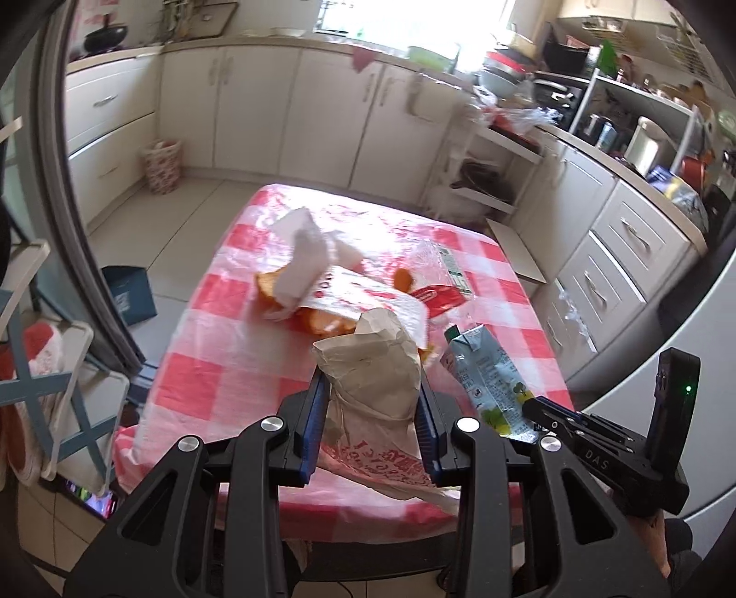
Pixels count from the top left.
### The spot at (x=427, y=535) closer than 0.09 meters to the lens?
No

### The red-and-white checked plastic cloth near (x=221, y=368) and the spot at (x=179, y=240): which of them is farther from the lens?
That would be the spot at (x=179, y=240).

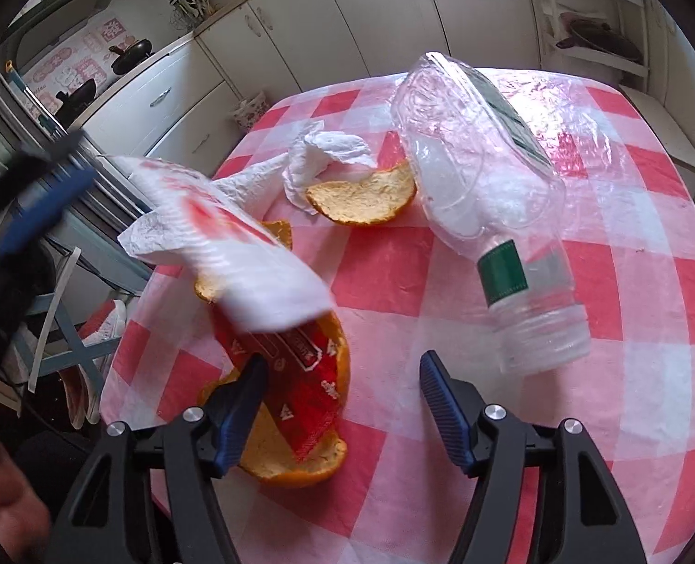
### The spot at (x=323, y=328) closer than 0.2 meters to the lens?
Yes

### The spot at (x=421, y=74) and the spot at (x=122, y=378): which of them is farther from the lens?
That would be the spot at (x=122, y=378).

